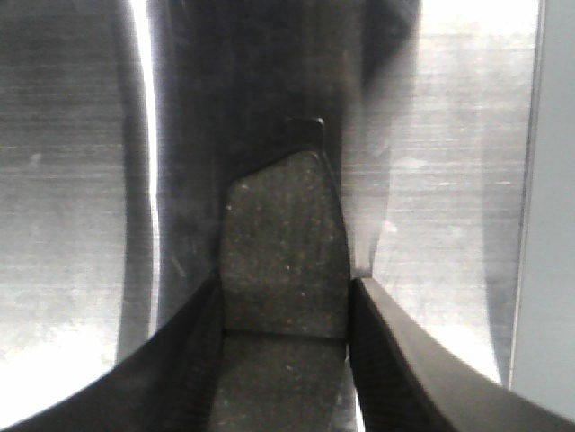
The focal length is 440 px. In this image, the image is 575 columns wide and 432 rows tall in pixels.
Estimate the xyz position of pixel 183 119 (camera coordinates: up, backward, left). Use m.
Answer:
(0.022, -0.118, 0.027)

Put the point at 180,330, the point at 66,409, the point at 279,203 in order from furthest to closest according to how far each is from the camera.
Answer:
the point at 279,203 → the point at 180,330 → the point at 66,409

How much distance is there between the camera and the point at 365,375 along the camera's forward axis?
0.338ft

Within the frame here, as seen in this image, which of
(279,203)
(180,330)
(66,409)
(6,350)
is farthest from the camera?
(6,350)

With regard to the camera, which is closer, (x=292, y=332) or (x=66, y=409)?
(x=66, y=409)

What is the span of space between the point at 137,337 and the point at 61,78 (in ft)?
0.251

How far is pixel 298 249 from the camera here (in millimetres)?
113

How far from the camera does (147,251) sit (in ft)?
0.416

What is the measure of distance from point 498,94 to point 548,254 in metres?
0.047

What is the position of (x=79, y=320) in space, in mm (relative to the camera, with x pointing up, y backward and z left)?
(-35, -133, 62)

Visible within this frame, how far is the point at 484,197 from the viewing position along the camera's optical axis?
0.382 feet

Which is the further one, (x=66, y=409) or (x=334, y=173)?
(x=334, y=173)

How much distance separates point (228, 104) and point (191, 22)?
22mm

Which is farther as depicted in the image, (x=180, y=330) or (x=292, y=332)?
(x=292, y=332)

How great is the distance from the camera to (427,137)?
114 mm

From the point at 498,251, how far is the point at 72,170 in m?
0.118

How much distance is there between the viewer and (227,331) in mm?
117

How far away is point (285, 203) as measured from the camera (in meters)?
0.113

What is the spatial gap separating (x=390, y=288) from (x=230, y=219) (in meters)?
0.048

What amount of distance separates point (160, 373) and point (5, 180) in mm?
86

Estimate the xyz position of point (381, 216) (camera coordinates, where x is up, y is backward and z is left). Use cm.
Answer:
(-0.4, -11.9, -2.5)

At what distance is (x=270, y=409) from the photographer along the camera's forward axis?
0.389ft

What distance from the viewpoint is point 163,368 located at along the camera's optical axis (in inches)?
2.92
